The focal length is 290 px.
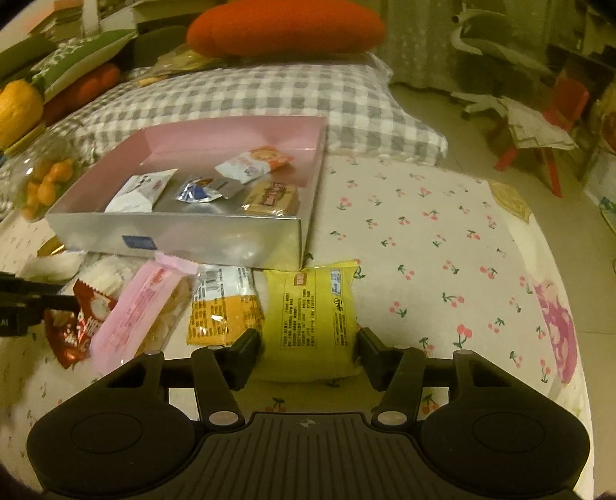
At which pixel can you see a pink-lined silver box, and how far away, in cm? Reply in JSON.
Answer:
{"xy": [185, 235], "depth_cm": 18.0}

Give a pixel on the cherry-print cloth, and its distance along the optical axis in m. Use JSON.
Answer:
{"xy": [443, 239], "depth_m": 0.225}

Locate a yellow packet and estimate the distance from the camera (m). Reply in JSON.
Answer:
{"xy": [312, 308], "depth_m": 0.142}

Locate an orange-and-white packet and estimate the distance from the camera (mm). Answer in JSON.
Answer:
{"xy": [223, 308], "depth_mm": 174}

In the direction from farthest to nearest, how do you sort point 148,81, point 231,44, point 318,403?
point 148,81 > point 231,44 > point 318,403

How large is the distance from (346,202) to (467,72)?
1925 mm

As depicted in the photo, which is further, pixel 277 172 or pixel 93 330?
pixel 277 172

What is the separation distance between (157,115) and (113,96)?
382mm

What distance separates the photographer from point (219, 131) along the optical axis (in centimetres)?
31.6

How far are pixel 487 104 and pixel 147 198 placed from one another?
177.5 centimetres

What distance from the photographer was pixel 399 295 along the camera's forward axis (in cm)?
19.0

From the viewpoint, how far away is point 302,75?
32.9 cm

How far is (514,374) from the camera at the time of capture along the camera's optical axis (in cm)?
14.4

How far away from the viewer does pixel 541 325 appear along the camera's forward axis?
16.5cm

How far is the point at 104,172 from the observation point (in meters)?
0.260

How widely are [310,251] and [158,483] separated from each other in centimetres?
19.3

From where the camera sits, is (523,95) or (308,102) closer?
(308,102)

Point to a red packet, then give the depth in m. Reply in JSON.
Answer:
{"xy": [81, 324], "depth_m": 0.143}

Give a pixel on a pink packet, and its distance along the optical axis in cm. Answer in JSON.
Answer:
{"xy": [139, 308], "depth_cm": 15.7}

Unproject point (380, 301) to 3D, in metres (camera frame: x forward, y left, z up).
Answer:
(0.188, -0.048, -0.024)

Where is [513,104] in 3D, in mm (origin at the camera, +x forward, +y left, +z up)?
(780, -808, 636)

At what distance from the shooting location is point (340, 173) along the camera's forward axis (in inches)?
11.34

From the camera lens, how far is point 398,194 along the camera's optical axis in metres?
0.264
